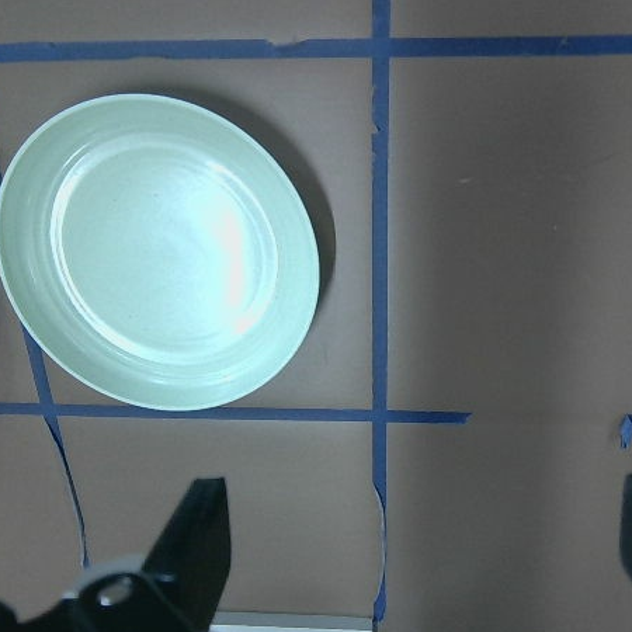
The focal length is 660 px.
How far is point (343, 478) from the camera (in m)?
0.48
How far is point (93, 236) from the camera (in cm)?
40.8
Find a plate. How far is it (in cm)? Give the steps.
Pixel: (155, 239)
Endpoints: (43, 124), (269, 378)
Span in the image = √((269 − 43)² + (378 − 124)²) = 340 px
True span ≈ 19.5 cm
Depth = focal length × true span / span in the image = 660 × 19.5 / 340 = 37.9 cm
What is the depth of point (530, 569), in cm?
50.2
